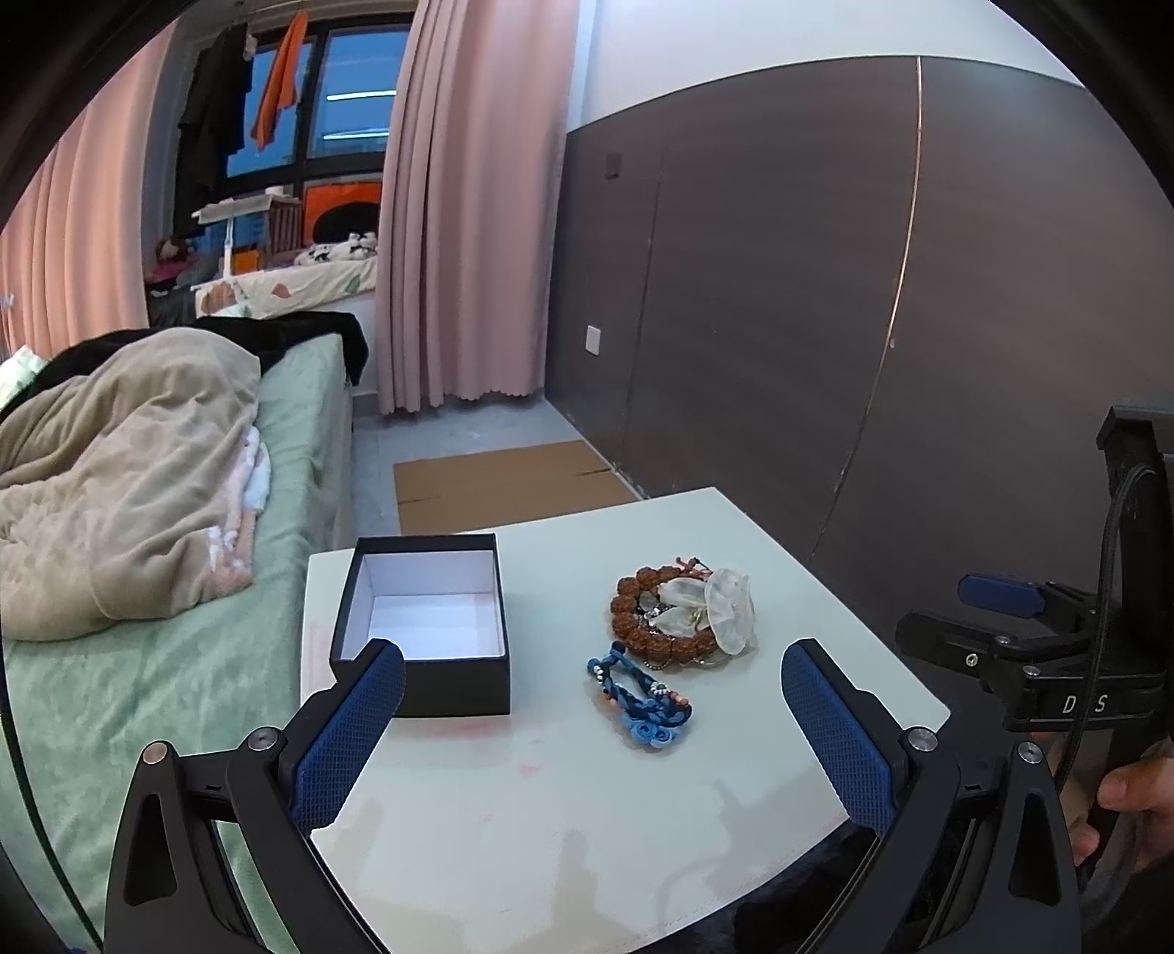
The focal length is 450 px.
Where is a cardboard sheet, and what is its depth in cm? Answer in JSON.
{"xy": [470, 492], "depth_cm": 128.3}
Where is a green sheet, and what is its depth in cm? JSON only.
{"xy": [246, 657], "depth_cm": 25.7}
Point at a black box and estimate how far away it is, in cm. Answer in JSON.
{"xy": [430, 594], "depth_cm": 33.8}
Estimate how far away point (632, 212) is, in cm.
110.9
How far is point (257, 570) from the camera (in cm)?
33.4
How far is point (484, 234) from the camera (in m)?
1.398
